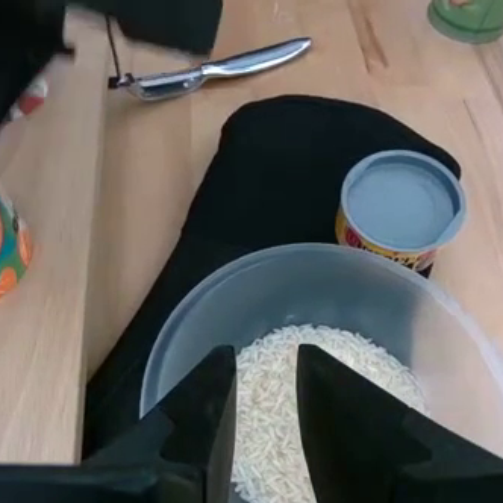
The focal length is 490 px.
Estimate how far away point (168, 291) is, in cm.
27.9
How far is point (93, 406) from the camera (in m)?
0.247
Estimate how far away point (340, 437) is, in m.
0.077
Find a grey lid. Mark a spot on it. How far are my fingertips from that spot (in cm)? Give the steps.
Where the fingertips would meet: at (263, 363), depth ≈ 11.0 cm
Grey lid: at (400, 208), depth ≈ 26.7 cm
Ahead = object depth − fingertip depth = 26.7 − 11.0 = 15.7 cm
Right of the fingertips ≈ 9.0 cm
Down from the fingertips ≈ -5.7 cm
Distance = √(ahead² + right² + down²) = √(15.7² + 9.0² + (-5.7)²) = 19.0 cm
